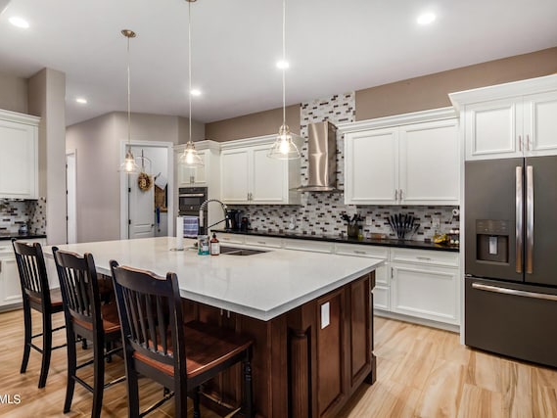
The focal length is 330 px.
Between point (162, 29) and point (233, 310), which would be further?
point (162, 29)

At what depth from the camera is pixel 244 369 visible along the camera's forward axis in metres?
1.63

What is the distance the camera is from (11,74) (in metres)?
3.84

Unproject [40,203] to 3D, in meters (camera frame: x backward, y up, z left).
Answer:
(-3.93, 0.07, 2.94)

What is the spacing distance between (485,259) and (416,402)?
1419 millimetres

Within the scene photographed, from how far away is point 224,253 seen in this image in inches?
109

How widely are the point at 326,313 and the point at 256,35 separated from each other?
8.25ft

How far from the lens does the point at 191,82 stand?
4.16 metres

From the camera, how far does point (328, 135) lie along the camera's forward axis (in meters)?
4.34

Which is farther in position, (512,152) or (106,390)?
(512,152)

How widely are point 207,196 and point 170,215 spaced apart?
898 millimetres

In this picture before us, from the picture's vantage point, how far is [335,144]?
4.52 m

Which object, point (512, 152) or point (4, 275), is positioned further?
point (4, 275)

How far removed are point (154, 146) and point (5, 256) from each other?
8.79 feet

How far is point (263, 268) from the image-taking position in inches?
80.0

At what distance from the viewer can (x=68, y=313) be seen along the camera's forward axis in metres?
1.99

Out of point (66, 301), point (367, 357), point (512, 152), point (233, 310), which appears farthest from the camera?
point (512, 152)

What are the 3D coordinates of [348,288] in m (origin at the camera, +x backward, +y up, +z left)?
(-2.05, -0.49, -0.43)

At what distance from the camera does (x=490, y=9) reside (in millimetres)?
2625

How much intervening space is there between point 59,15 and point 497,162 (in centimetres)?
387

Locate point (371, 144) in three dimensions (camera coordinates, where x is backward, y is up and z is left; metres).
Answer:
(-3.98, 0.78, -1.11)

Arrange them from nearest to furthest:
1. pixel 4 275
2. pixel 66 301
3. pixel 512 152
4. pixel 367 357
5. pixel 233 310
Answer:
pixel 233 310
pixel 66 301
pixel 367 357
pixel 512 152
pixel 4 275

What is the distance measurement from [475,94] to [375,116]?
1433 millimetres
